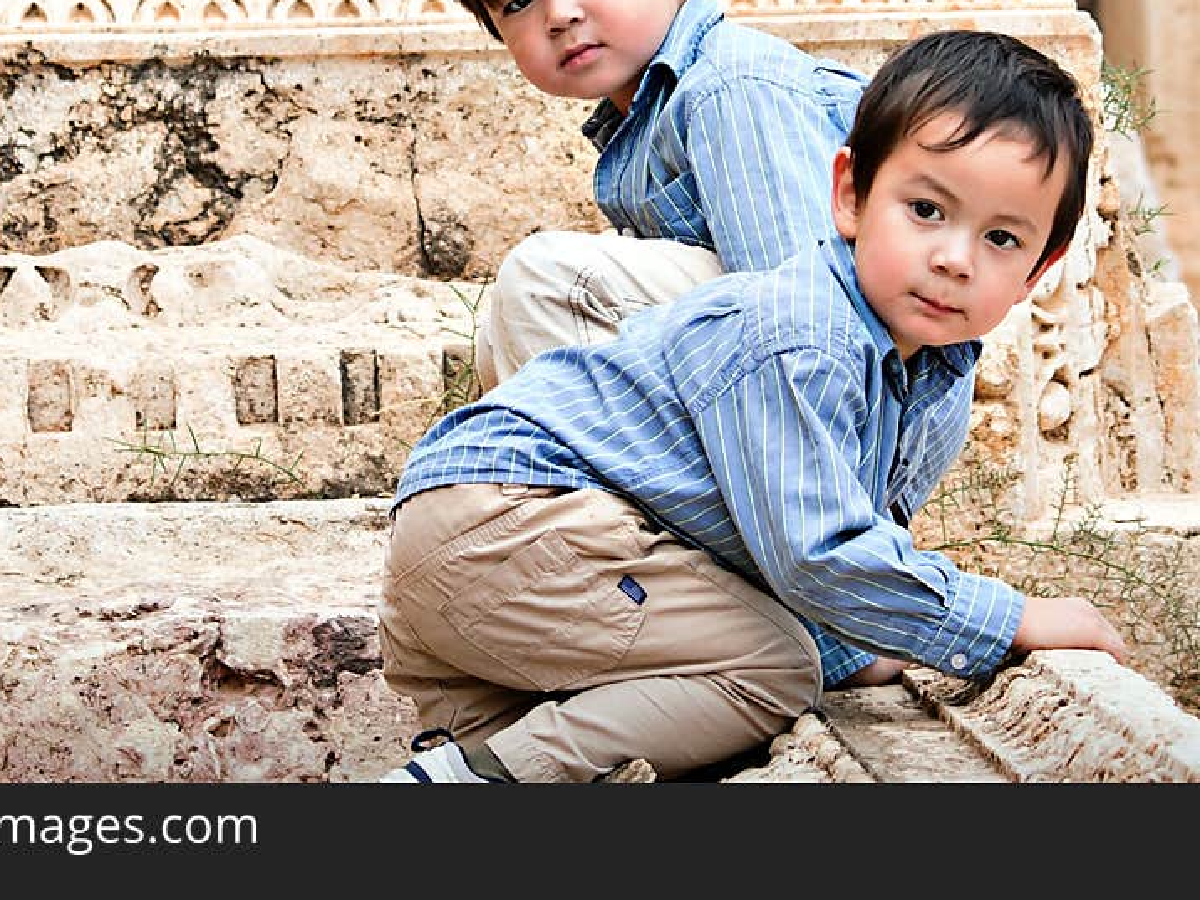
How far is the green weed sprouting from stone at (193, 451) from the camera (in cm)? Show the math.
Edge pixels: (117, 449), (304, 454)
Actual size ≈ 25.4 cm
Size in the image = √((304 − 117)² + (454 − 449)²) = 187 px
Focal length ≈ 4170 px
Depth = focal length × actual size / size in the image = 4170 × 25.4 / 187 = 566.4 cm
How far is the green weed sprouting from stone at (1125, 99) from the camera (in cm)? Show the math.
Edge pixels: (1128, 65), (1128, 138)
Actual size ≈ 12.4 cm
Size in the image = 138 − 65 = 73 px
Depth = focal length × actual size / size in the image = 4170 × 12.4 / 73 = 708.3 cm
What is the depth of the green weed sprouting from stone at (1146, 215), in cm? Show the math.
Edge pixels: (1122, 214), (1164, 214)
Actual size ≈ 7.1 cm
Size in the image = 1164 − 1122 = 42 px
Depth = focal length × actual size / size in the image = 4170 × 7.1 / 42 = 704.9 cm
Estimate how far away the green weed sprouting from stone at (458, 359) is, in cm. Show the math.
Edge pixels: (466, 283), (455, 410)
Actual size ≈ 17.5 cm
Size in the image = √((466 − 455)² + (410 − 283)²) = 127 px
Depth = focal length × actual size / size in the image = 4170 × 17.5 / 127 = 574.6 cm
